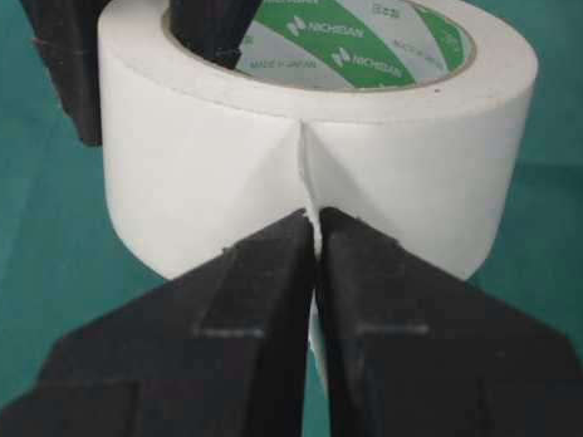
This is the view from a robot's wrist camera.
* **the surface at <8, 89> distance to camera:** 51.2 centimeters.
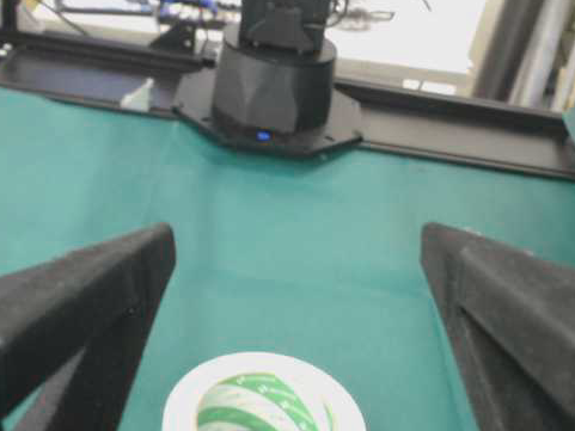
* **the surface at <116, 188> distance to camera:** 69.5 centimeters.
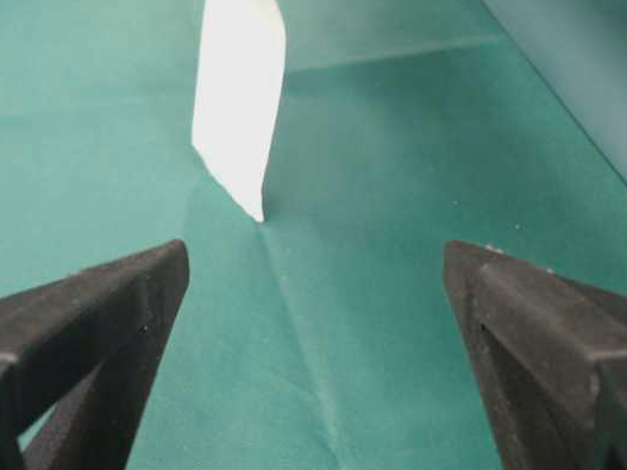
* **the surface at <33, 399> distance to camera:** 8.9 centimeters.
